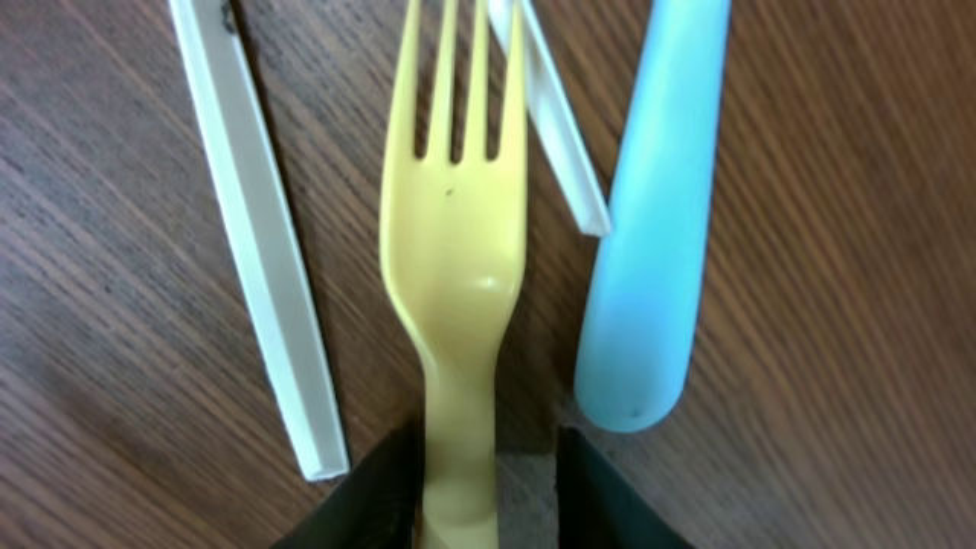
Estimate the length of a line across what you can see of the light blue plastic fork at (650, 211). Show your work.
True size ~ 1.8 cm
Opposite edges: (611, 204), (707, 222)
Size in the image = sqrt((707 - 611)**2 + (222 - 204)**2) = 98 px
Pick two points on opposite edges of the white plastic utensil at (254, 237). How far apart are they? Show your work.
True size ~ 1.1 cm
Opposite edges: (231, 244), (291, 228)
Size in the image = sqrt((291 - 231)**2 + (244 - 228)**2) = 62 px
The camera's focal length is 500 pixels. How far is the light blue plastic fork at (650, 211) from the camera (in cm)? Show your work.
Distance = focal length * true size / size in the image = 500 * 1.8 / 98 = 9.2 cm
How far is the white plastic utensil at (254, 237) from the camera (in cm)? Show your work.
Distance = focal length * true size / size in the image = 500 * 1.1 / 62 = 8.9 cm
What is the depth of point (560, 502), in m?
0.095
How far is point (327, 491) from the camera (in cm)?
9.8
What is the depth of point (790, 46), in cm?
9.4
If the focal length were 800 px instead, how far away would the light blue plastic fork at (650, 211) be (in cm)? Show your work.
Distance = focal length * true size / size in the image = 800 * 1.8 / 98 = 14.7 cm
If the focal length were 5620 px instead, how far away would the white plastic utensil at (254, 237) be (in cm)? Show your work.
Distance = focal length * true size / size in the image = 5620 * 1.1 / 62 = 99.7 cm
